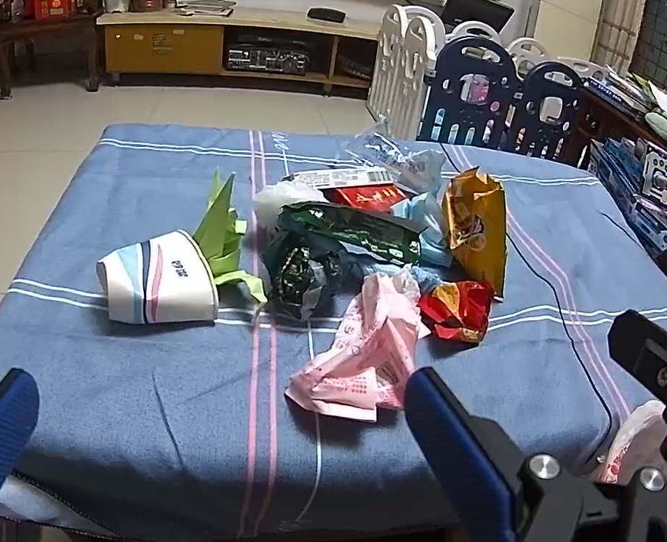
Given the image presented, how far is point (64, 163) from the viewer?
1.356 meters

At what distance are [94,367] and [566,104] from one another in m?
1.837

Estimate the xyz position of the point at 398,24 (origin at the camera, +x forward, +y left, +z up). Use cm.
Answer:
(175.2, -34.1, 106.1)

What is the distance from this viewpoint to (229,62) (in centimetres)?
204.4

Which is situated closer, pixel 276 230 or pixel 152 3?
pixel 276 230

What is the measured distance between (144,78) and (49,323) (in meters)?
2.184

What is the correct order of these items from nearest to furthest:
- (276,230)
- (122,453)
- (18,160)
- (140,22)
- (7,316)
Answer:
1. (122,453)
2. (7,316)
3. (276,230)
4. (18,160)
5. (140,22)

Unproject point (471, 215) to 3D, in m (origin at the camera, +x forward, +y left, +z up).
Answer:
(0.429, -0.139, 0.052)

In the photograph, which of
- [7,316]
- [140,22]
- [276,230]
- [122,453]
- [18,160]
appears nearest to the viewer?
[122,453]

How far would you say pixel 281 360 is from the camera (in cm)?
33.5

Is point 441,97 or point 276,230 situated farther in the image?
point 441,97

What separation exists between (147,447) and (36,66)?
106.75 inches

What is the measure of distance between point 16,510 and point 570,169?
0.942 meters

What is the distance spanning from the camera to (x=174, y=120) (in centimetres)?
174.1

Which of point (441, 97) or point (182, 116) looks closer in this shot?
point (441, 97)

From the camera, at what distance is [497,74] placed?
1461mm

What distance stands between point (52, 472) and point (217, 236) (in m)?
0.230

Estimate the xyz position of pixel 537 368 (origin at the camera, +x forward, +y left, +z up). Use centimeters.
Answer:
(37.7, -19.3, -8.9)

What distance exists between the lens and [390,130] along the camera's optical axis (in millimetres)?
1896

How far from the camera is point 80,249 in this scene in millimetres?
377

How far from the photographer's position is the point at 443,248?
0.470m

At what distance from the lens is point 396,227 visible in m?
0.429

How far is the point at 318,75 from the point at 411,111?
803mm
